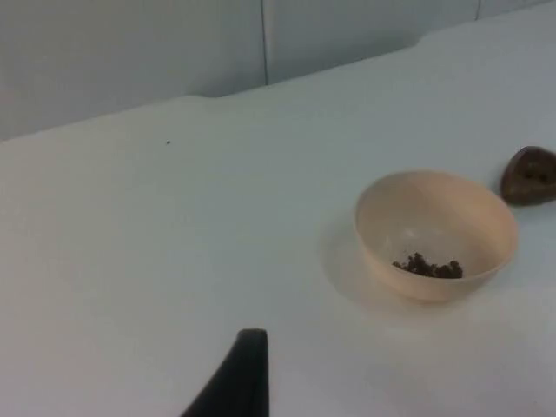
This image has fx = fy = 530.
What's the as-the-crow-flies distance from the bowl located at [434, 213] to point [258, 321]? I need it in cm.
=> 21.6 cm
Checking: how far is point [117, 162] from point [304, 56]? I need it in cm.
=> 33.8 cm
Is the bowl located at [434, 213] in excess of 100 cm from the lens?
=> no
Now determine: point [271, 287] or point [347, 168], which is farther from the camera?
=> point [347, 168]
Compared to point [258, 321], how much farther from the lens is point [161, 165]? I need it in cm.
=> 16.9 cm
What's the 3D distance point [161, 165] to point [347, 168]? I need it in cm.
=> 23.1 cm
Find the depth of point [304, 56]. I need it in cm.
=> 82.6 cm
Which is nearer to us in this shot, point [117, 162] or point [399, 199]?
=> point [399, 199]
